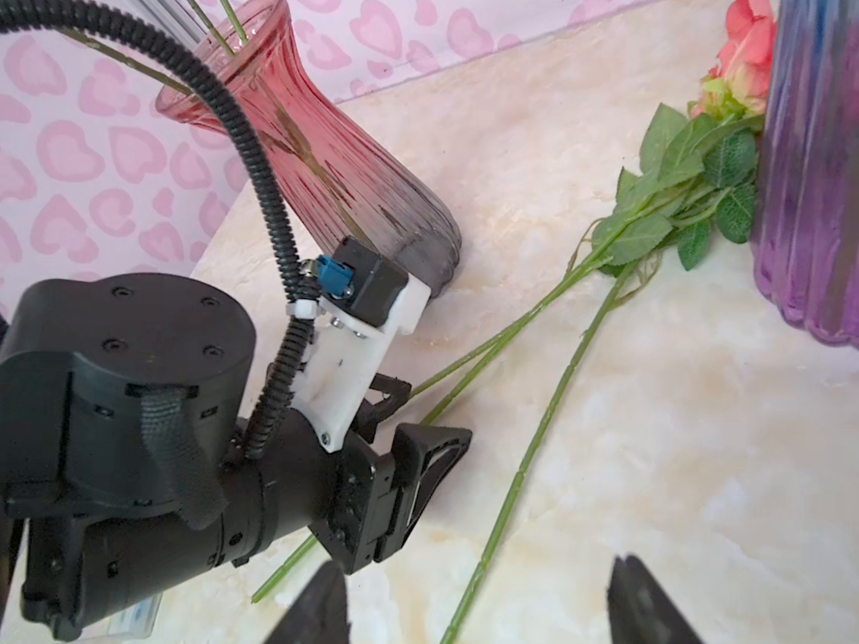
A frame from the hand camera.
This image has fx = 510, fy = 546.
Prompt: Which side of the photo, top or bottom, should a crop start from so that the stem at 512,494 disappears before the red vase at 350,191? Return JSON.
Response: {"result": "bottom"}

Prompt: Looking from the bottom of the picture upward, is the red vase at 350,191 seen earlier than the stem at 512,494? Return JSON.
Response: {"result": "no"}

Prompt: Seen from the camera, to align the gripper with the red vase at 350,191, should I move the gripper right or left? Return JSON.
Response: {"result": "left"}

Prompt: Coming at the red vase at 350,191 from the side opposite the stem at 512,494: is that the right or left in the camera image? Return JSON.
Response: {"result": "left"}

